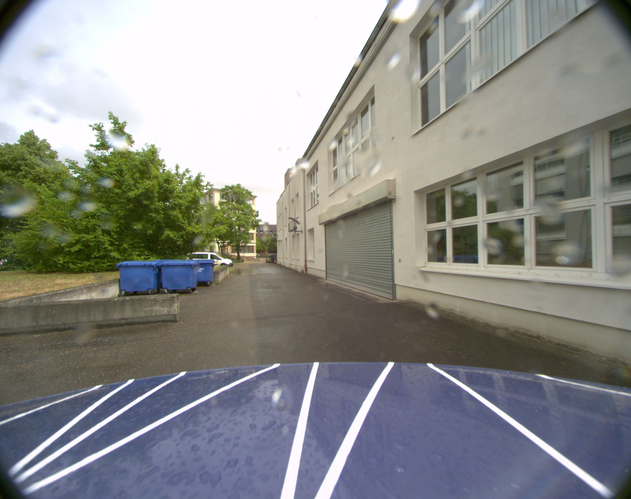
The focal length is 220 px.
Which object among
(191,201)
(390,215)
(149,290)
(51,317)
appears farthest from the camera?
(191,201)

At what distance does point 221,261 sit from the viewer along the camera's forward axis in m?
24.5

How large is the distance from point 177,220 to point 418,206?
41.8ft

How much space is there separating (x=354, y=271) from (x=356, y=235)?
1.51m

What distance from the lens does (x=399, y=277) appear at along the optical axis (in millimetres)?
6635

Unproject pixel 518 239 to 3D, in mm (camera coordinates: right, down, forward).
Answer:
(6871, -431, 7555)

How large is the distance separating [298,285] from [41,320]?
28.2 ft

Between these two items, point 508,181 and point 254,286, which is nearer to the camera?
point 508,181

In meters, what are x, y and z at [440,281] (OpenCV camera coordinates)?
(2.91, 0.68, 5.20)

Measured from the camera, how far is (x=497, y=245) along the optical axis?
7417 mm

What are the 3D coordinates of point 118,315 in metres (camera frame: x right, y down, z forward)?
(-3.85, 1.23, 4.30)

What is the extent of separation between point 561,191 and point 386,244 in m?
4.16

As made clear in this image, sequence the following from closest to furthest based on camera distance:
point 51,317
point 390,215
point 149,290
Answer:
point 51,317, point 390,215, point 149,290

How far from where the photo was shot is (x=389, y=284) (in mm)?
7022

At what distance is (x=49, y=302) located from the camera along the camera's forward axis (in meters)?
5.34

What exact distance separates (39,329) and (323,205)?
37.1ft

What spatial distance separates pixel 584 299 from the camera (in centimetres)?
297

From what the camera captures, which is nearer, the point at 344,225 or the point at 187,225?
the point at 344,225

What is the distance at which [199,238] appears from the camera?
14.2 metres

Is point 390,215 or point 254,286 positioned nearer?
point 390,215

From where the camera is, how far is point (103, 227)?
11285 millimetres

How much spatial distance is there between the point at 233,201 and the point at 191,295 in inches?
1468

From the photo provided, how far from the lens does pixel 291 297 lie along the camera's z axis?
28.7 ft
